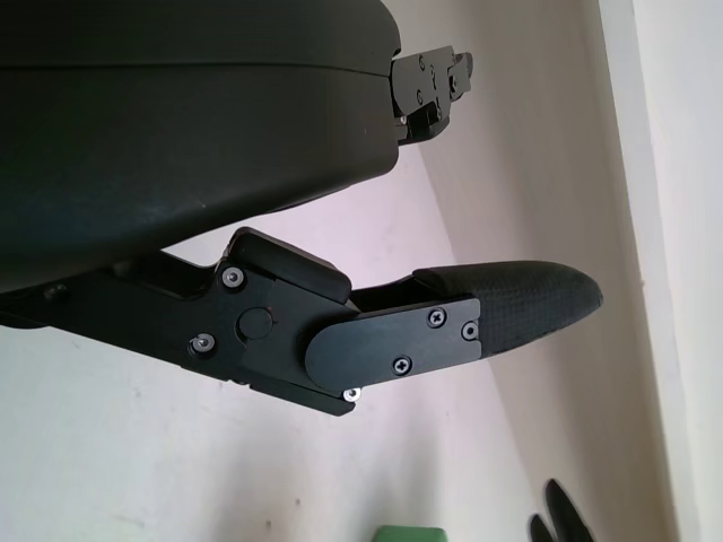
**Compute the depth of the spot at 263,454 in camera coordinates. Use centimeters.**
20.0 centimeters

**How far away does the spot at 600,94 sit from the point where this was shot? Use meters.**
0.352 meters

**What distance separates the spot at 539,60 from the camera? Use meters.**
0.365 meters

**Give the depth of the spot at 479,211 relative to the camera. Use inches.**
18.0 inches

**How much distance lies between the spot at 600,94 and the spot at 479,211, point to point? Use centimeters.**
15.0 centimeters

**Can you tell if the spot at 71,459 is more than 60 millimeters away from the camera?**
yes

